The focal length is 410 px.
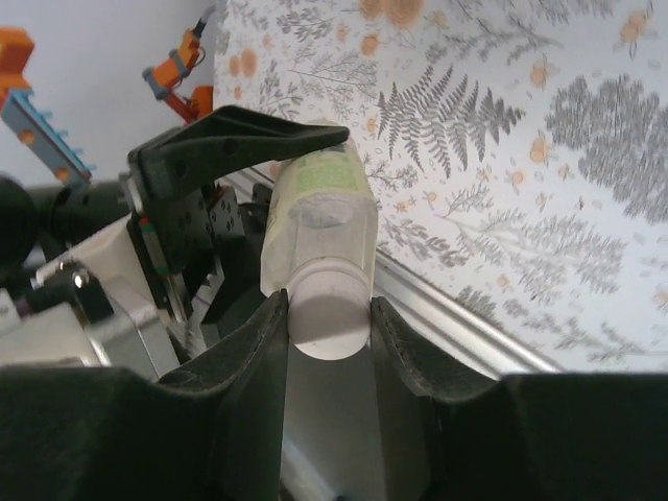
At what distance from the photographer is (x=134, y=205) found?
0.183 meters

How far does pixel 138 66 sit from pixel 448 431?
2.472 feet

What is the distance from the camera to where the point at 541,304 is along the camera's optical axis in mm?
358

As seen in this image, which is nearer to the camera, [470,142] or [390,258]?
[470,142]

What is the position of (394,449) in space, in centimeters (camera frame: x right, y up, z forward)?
(1.3, -4.6, 9.4)

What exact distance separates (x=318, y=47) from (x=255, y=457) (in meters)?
0.489

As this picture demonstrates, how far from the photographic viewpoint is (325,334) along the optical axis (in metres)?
0.143

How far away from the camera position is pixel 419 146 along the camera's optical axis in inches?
16.29

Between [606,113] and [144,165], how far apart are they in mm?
306

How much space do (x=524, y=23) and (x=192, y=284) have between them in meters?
0.312

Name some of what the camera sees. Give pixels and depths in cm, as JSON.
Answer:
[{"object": "yellow-label bottle", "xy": [316, 204], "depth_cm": 17.8}, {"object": "white cap", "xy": [330, 313], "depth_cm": 14.0}]

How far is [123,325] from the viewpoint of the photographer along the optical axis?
144 millimetres

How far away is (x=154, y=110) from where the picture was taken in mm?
700

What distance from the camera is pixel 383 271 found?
0.493 m

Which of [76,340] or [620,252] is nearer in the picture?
[76,340]

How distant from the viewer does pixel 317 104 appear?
1.667 ft

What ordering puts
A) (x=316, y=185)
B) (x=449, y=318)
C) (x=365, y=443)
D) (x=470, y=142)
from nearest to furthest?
(x=316, y=185)
(x=470, y=142)
(x=449, y=318)
(x=365, y=443)

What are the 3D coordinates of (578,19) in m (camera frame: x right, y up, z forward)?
(0.173, 0.164, 0.290)
